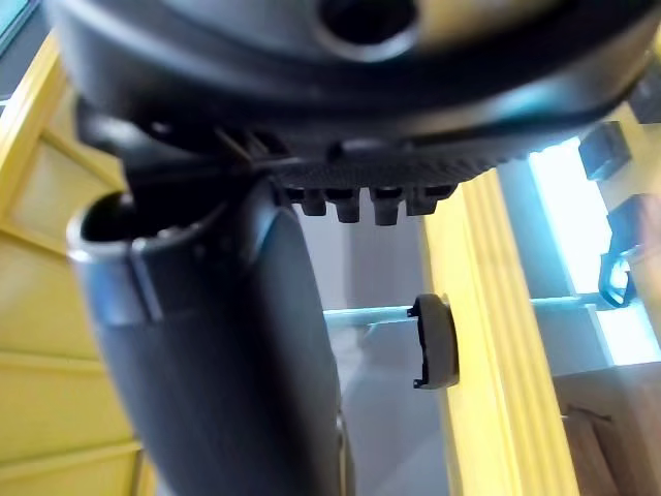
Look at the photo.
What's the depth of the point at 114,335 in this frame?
From the lens, the point at 114,335 is about 1.8 in away.

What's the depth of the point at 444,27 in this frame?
From the lens, the point at 444,27 is about 1.9 in away.

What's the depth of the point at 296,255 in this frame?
From the lens, the point at 296,255 is about 2.6 in away.

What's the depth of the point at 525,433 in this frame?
From the lens, the point at 525,433 is about 9.4 in away.

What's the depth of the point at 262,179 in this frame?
From the lens, the point at 262,179 is about 2.6 in away.

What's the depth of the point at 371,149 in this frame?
From the lens, the point at 371,149 is about 2.6 in away.

